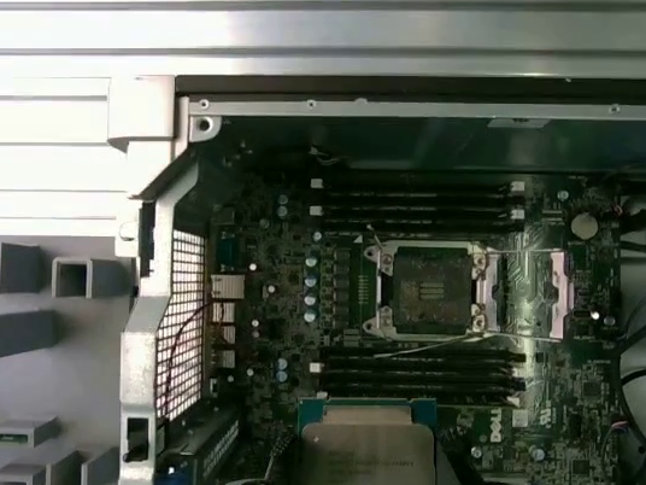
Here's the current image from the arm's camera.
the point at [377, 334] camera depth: 359 mm
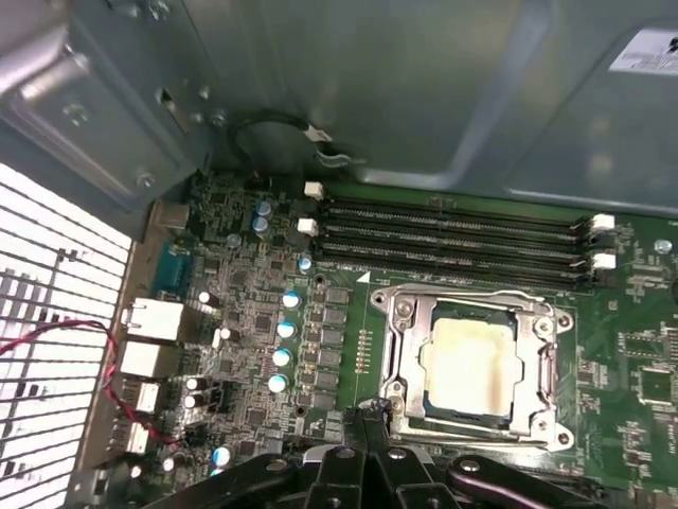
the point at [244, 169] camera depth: 234 mm
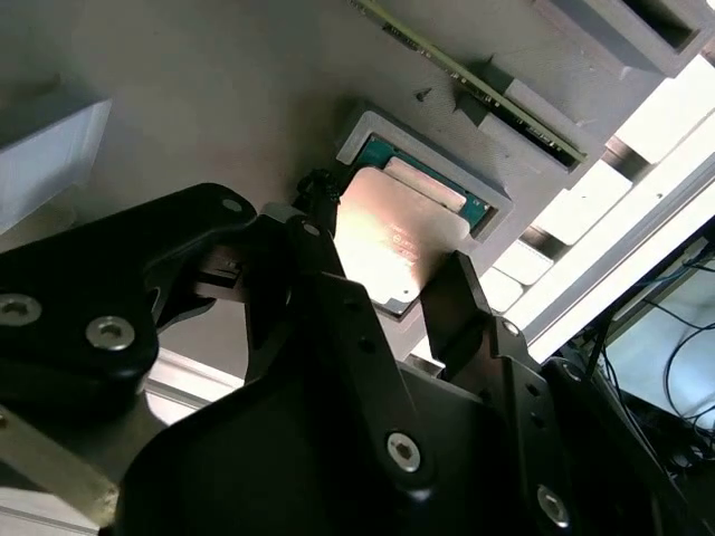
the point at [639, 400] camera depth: 1374 mm
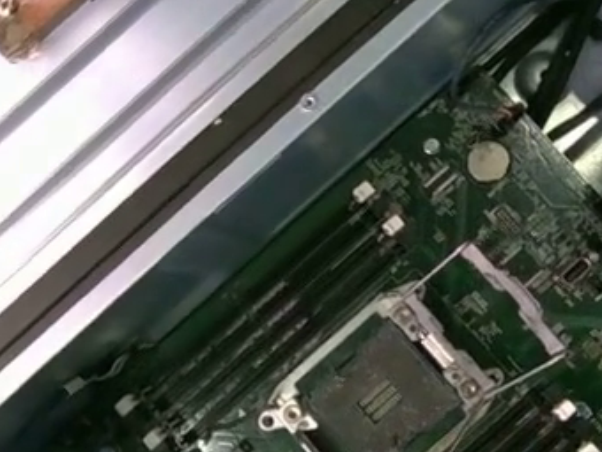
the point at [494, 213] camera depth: 331 mm
